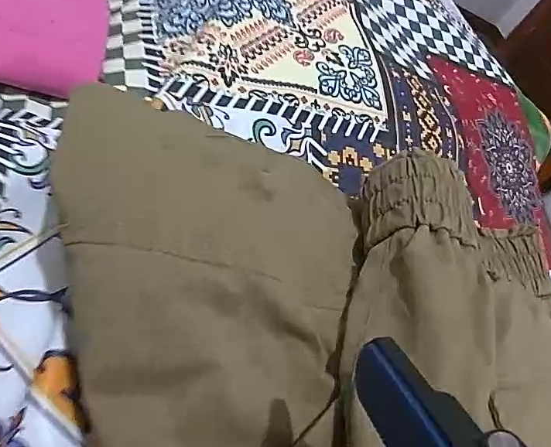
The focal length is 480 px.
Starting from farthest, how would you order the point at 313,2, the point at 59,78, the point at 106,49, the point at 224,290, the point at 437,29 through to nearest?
the point at 437,29 > the point at 313,2 > the point at 106,49 > the point at 59,78 > the point at 224,290

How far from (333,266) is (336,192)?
45mm

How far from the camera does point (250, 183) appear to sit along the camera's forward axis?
7.28 inches

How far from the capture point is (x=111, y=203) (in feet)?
0.494

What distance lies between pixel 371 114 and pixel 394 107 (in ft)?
0.079

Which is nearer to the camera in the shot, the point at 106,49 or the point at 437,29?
the point at 106,49

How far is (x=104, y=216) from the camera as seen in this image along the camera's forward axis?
147mm

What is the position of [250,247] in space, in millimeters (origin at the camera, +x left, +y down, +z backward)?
(9, 8, -169)

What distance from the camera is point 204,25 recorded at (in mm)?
276

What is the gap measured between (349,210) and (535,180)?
34.1cm

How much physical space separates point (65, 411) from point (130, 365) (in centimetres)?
4.0

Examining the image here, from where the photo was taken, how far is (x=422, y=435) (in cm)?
8.4

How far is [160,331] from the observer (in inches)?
5.48

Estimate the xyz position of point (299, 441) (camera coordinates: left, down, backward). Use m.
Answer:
(-0.010, 0.067, -0.136)

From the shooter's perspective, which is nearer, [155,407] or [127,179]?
[155,407]

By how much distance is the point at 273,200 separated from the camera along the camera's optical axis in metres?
0.188

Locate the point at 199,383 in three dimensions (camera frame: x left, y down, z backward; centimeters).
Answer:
(2.1, 4.8, -13.6)

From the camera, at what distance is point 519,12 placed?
203.2cm

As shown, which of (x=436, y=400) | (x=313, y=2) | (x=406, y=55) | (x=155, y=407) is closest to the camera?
(x=436, y=400)

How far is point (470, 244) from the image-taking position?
8.15 inches

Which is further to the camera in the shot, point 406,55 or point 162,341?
point 406,55

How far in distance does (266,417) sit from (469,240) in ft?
0.416

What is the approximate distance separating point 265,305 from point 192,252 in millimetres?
30
